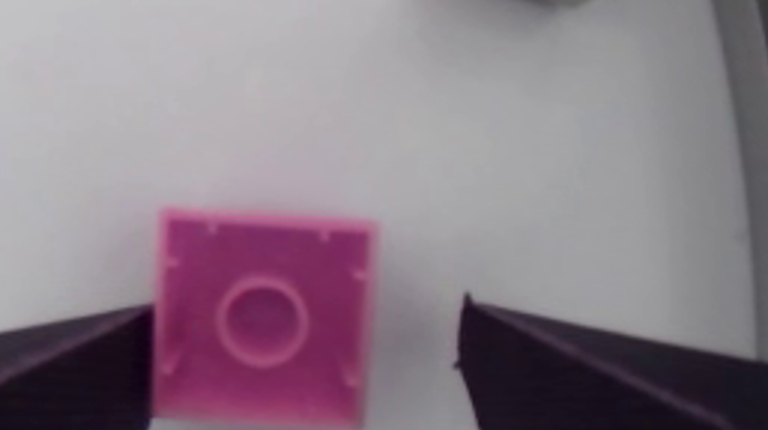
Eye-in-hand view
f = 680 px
(1) What does the pink brick at pixel column 264, row 294 measure across?
Solution: 3.2 centimeters
(2) please estimate depth for the pink brick at pixel column 264, row 294
Solution: 10.1 centimeters
